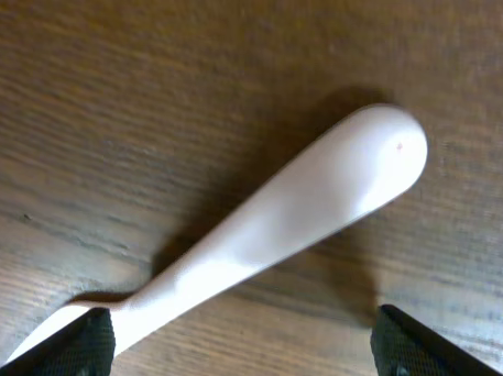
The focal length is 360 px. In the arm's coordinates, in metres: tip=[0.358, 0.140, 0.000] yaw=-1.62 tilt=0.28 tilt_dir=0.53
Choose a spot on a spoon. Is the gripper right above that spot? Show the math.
Spoon: at (356, 169)
Going straight down, the gripper lands at: (247, 307)
Offset right in the picture ≈ 0.026 m
Offset up in the picture ≈ 0.042 m
Picture right, in the arm's axes = (cos(yaw), sin(yaw)) = (cos(-1.62), sin(-1.62)) = (-0.049, -0.999)
Picture up, in the arm's axes = (-sin(yaw), cos(yaw)) = (0.999, -0.049)
Move = offset right · picture right + offset up · picture up = 0.026 · (-0.049, -0.999) + 0.042 · (0.999, -0.049) = (0.041, -0.028) m
Target = tip + move = (0.358, 0.140) + (0.041, -0.028) = (0.399, 0.112) m
Length of the move = √(0.041² + (-0.028)²) = 0.050 m
Lined up (within 0.02 m)? 0.050 ≥ 0.02, so no
